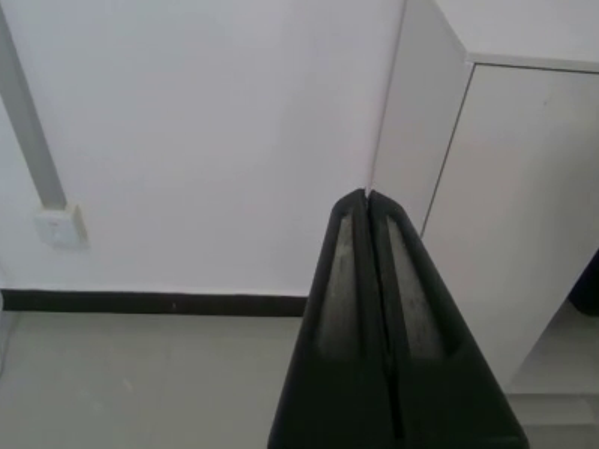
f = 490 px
In the real scene, the cabinet door located at (554,209) and the point at (584,18) are separated by fifteen centimetres, point to point.
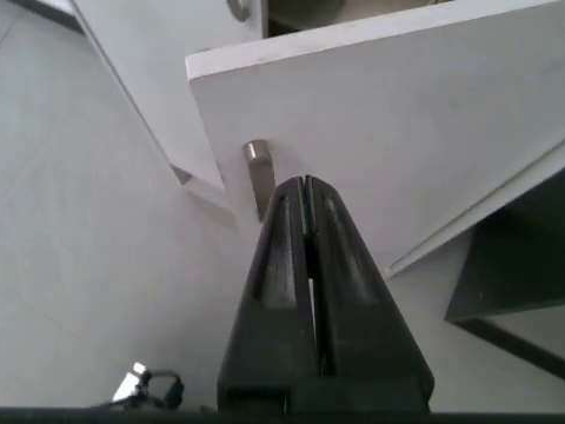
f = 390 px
In the real scene, the point at (419,305) and the point at (463,391) are separated by twenty centimetres, point to point.
